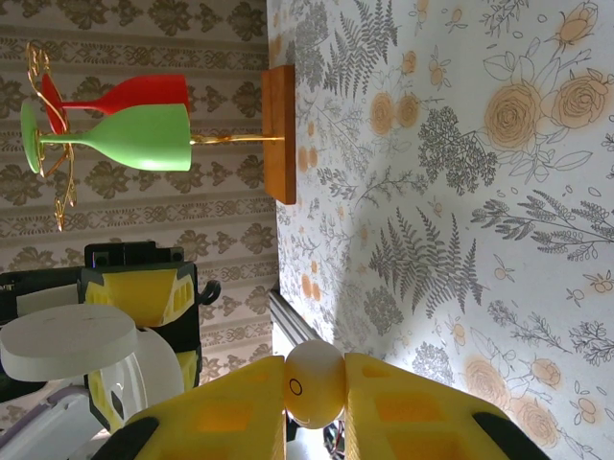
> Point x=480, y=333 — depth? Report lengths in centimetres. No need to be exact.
28 cm
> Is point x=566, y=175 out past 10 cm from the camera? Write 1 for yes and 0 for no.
1
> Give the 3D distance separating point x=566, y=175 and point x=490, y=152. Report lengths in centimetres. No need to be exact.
5 cm
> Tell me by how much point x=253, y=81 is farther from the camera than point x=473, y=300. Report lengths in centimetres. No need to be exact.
45 cm
